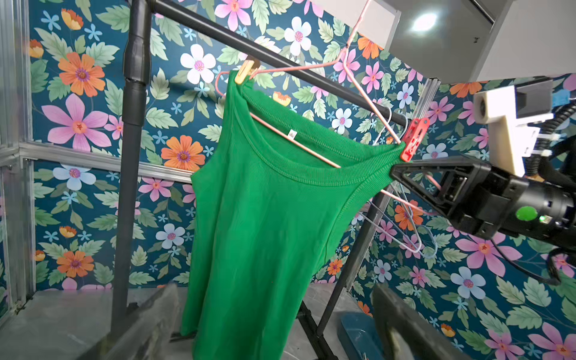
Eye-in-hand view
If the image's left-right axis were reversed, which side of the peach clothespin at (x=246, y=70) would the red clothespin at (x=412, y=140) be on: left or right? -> left
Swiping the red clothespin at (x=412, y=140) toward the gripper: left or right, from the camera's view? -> left
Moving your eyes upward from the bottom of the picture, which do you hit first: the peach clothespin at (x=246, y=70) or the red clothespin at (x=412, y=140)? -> the red clothespin
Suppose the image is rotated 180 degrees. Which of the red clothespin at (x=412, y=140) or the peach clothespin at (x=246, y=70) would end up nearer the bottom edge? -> the peach clothespin
